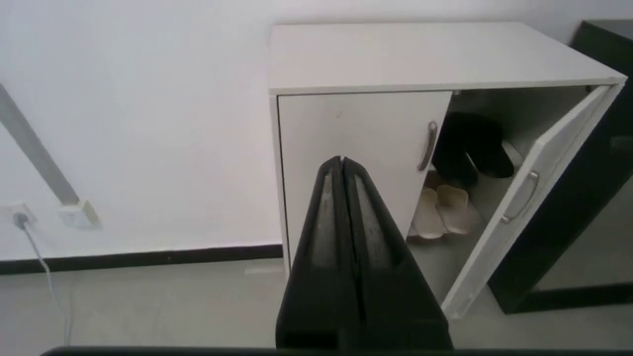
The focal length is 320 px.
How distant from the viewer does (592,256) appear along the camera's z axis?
2.751 ft

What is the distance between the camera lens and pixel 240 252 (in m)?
1.097

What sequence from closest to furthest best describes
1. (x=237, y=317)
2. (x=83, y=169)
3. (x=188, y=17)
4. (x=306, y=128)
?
(x=306, y=128) → (x=188, y=17) → (x=83, y=169) → (x=237, y=317)

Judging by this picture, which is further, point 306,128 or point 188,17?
point 188,17

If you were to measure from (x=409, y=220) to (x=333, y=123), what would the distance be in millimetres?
287

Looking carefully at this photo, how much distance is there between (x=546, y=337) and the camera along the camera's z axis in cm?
100.8

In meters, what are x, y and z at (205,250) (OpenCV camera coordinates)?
(-0.364, 0.225, 1.073)

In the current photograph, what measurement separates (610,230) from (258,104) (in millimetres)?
879

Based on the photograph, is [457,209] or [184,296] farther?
[184,296]

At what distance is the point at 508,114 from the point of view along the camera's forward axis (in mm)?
716

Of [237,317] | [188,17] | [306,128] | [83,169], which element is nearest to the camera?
[306,128]

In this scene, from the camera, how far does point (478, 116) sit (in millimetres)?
716

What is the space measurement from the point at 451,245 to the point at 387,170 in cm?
59.5

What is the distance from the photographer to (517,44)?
56.8 cm

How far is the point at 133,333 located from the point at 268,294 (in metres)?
0.414

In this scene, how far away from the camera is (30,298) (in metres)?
1.032

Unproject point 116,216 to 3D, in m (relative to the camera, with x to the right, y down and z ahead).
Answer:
(-0.583, 0.098, 0.947)

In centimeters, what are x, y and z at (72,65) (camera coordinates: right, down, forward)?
(-49.5, -23.9, 65.9)

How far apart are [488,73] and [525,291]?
71.3 centimetres

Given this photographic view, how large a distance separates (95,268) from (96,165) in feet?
1.520

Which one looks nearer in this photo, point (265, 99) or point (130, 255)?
point (265, 99)

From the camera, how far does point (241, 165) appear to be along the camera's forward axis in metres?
0.861

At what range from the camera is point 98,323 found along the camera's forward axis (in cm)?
98.7
